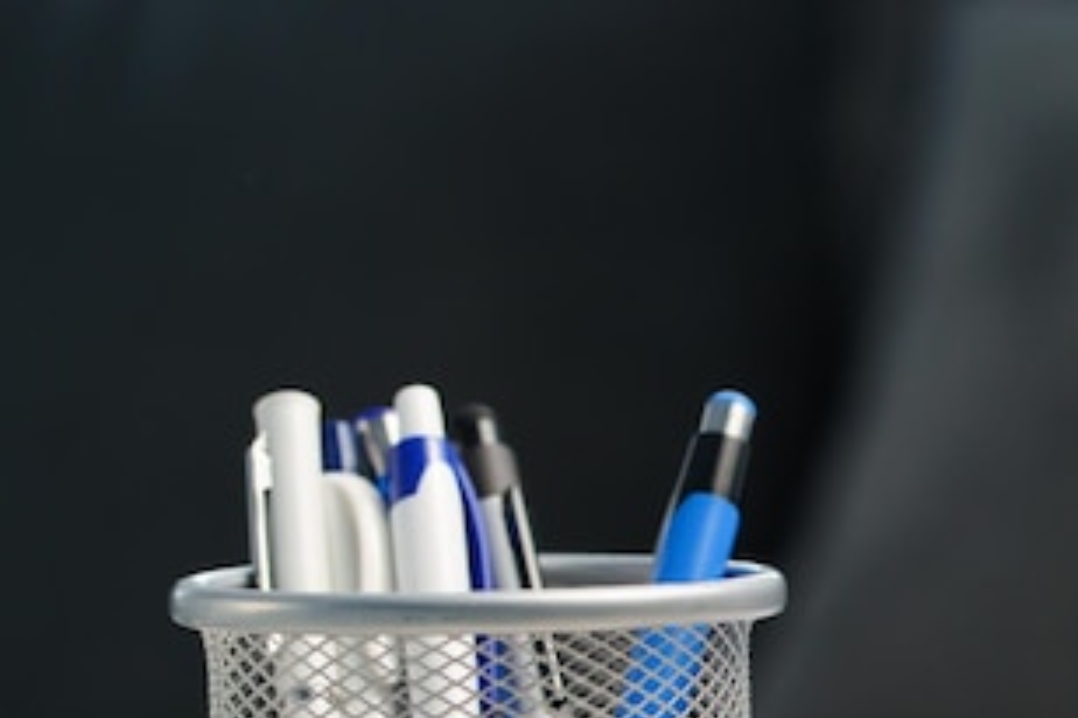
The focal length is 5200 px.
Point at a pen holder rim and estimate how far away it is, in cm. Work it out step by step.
Location: (484, 611)
Opposite edges: (169, 611), (785, 590)
Size in the image = sqrt((785 - 169)^2 + (611 - 590)^2) = 616 px
Actual size: about 9.4 cm
Distance = focal length * actual size / size in the image = 5200 * 9.4 / 616 = 79.4 cm
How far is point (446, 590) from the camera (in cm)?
80.4
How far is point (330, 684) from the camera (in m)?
0.80
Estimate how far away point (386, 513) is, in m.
0.82
